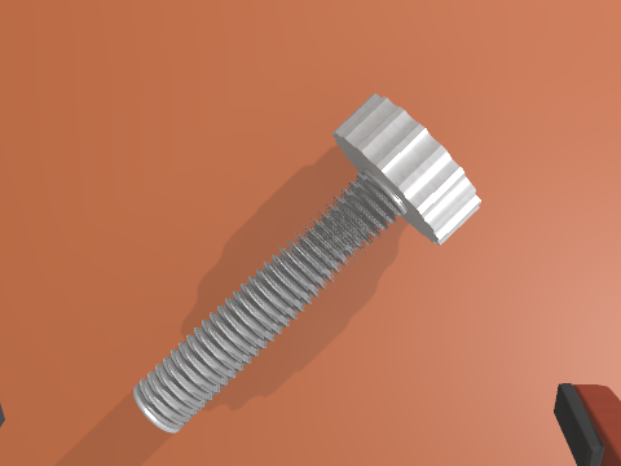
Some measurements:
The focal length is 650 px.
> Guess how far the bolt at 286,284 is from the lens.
0.153 m
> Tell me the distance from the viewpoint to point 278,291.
0.154 m
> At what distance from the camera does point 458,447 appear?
0.196 m
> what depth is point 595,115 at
0.184 m
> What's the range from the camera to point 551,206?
0.187 m
